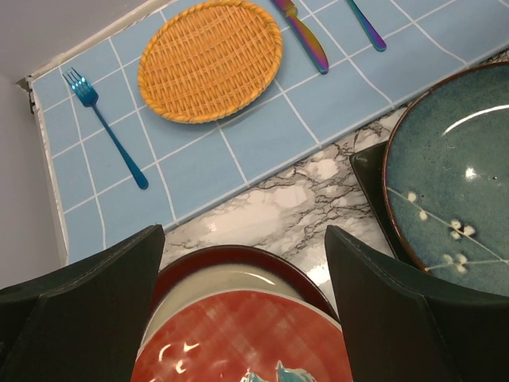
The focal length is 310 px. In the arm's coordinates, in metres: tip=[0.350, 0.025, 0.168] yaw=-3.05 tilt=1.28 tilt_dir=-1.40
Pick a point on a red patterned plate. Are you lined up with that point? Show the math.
Red patterned plate: at (237, 336)
Spot straight below the gripper: (286, 273)
Gap right in the image ≈ -0.040 m
Gap up in the image ≈ -0.050 m
Image right, in the arm's axes = (cos(yaw), sin(yaw)) = (cos(-3.05), sin(-3.05)) = (-0.996, -0.091)
Image up, in the arm's axes = (-sin(yaw), cos(yaw)) = (0.091, -0.996)
Move = gap right · image right + gap up · image up = -0.040 · (-0.996, -0.091) + (-0.050) · (0.091, -0.996) = (0.035, 0.053) m
New position = tip + move = (0.350, 0.025) + (0.035, 0.053) = (0.385, 0.078) m
Distance to move = √(0.035² + 0.053²) = 0.064 m
Lined up (within 0.02 m)? 0.064 ≥ 0.02, so no
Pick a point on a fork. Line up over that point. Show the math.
Fork: at (82, 87)
Spot straight below the gripper: (286, 273)
Gap right in the image ≈ -0.258 m
Gap up in the image ≈ 0.245 m
Image right, in the arm's axes = (cos(yaw), sin(yaw)) = (cos(-3.05), sin(-3.05)) = (-0.996, -0.091)
Image up, in the arm's axes = (-sin(yaw), cos(yaw)) = (0.091, -0.996)
Move = gap right · image right + gap up · image up = -0.258 · (-0.996, -0.091) + 0.245 · (0.091, -0.996) = (0.279, -0.221) m
New position = tip + move = (0.350, 0.025) + (0.279, -0.221) = (0.629, -0.196) m
Distance to move = √(0.279² + (-0.221)²) = 0.356 m
Lined up before the move (within 0.02 m)? 0.356 ≥ 0.02, so no
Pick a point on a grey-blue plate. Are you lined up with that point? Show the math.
Grey-blue plate: at (446, 159)
Spot straight below the gripper: (286, 273)
Gap right in the image ≈ 0.142 m
Gap up in the image ≈ 0.087 m
Image right, in the arm's axes = (cos(yaw), sin(yaw)) = (cos(-3.05), sin(-3.05)) = (-0.996, -0.091)
Image up, in the arm's axes = (-sin(yaw), cos(yaw)) = (0.091, -0.996)
Move = gap right · image right + gap up · image up = 0.142 · (-0.996, -0.091) + 0.087 · (0.091, -0.996) = (-0.134, -0.100) m
New position = tip + move = (0.350, 0.025) + (-0.134, -0.100) = (0.216, -0.075) m
Distance to move = √((-0.134)² + (-0.100)²) = 0.167 m
Lined up (within 0.02 m)? 0.167 ≥ 0.02, so no
